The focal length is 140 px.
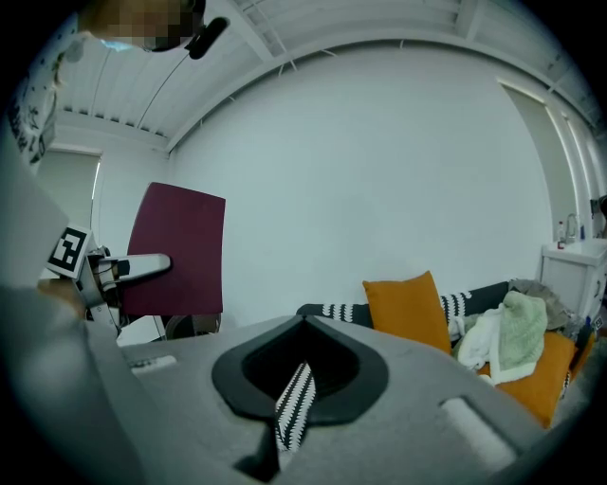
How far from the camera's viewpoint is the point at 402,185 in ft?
2.15

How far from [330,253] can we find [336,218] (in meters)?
0.21

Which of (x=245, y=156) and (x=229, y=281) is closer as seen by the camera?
(x=245, y=156)

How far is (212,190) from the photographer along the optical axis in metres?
1.19

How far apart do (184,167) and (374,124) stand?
2.17 m

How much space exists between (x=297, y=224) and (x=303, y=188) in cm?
22.5

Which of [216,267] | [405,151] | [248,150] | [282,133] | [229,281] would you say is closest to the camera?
[216,267]

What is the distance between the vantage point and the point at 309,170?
841 millimetres

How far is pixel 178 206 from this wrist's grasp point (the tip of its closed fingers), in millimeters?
264

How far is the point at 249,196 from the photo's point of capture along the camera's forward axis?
3.355 feet

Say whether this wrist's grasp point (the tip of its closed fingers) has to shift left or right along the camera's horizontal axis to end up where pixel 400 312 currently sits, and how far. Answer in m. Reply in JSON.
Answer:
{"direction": "right", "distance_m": 0.433}

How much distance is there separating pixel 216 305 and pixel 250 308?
1.01 metres

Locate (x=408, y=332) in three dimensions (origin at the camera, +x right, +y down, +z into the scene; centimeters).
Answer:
(44.3, 37.8, 47.2)

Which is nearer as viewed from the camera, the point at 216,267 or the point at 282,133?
the point at 216,267

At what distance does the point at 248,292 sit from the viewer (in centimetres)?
108.9

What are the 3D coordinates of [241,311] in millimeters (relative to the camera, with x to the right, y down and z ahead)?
(-558, 598, 1150)

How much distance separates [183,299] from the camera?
186 mm

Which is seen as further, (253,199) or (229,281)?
(229,281)

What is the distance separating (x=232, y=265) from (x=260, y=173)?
77.6 centimetres

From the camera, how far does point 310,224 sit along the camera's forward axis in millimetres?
861

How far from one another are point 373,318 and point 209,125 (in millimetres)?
2367

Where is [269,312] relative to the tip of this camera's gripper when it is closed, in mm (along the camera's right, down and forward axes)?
(-256, 470, 918)

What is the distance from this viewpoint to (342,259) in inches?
31.56

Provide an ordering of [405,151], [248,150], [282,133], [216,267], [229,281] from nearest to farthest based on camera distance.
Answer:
1. [216,267]
2. [405,151]
3. [282,133]
4. [248,150]
5. [229,281]

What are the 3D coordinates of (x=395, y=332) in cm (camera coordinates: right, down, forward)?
(38.9, 37.3, 49.1)

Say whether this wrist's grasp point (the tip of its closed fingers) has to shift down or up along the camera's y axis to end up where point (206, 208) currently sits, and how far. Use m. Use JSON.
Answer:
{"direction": "up", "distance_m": 0.121}

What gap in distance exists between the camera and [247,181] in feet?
3.37
